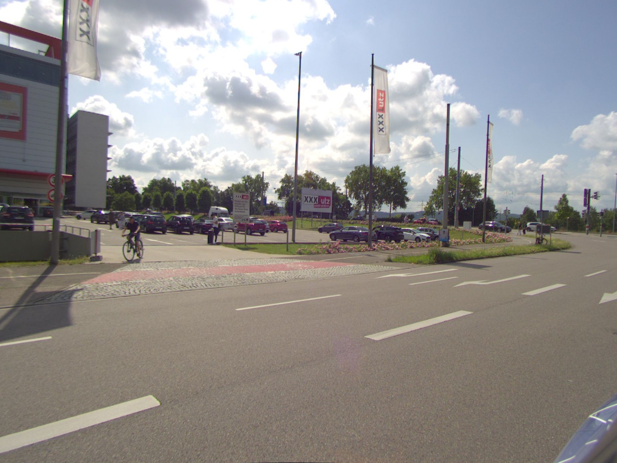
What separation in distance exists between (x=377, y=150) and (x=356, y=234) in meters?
12.2

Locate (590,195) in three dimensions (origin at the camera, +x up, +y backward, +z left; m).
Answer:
(4.87, -55.47, -39.67)

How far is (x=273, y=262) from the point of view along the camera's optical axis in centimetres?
1563

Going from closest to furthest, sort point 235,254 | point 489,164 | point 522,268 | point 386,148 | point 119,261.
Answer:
point 119,261 → point 522,268 → point 235,254 → point 386,148 → point 489,164

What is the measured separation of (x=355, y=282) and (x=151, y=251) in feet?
33.2

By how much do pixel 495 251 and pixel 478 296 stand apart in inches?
595

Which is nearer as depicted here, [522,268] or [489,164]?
[522,268]

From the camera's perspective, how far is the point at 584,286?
10.8m

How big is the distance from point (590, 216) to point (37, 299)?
215 ft

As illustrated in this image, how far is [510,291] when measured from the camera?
9.79 metres

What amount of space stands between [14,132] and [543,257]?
7000cm

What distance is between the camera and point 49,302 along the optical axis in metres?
7.47

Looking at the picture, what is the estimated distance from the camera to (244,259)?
1620 cm

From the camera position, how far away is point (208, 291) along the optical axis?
924cm

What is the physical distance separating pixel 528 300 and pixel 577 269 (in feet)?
28.9

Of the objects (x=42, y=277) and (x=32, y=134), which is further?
(x=32, y=134)

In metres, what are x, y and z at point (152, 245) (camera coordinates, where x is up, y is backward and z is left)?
(-0.72, -20.35, 8.42)

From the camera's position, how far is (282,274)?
12.6 m

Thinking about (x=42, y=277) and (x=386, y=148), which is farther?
(x=386, y=148)

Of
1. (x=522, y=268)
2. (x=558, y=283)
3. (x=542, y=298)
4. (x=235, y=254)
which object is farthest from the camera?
(x=235, y=254)

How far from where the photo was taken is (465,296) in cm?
895

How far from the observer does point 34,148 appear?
59011 millimetres

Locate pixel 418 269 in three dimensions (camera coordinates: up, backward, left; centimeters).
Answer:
(-144, -1541, -436)
